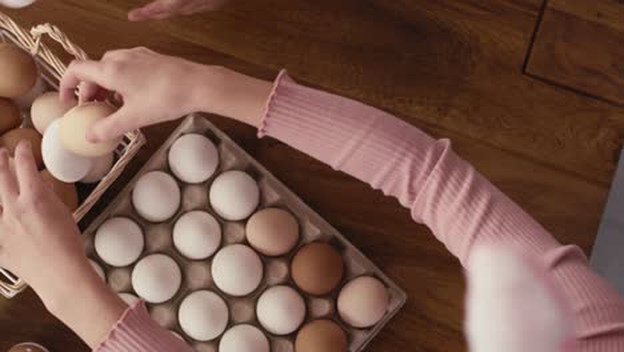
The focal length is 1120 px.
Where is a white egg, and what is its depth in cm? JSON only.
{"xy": [62, 158], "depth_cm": 96.9}
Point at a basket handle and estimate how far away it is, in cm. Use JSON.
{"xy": [58, 39], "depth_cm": 97.8}
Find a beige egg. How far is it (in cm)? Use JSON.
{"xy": [80, 128], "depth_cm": 94.0}
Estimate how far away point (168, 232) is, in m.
1.063
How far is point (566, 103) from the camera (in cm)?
114.1
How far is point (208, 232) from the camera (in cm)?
104.4
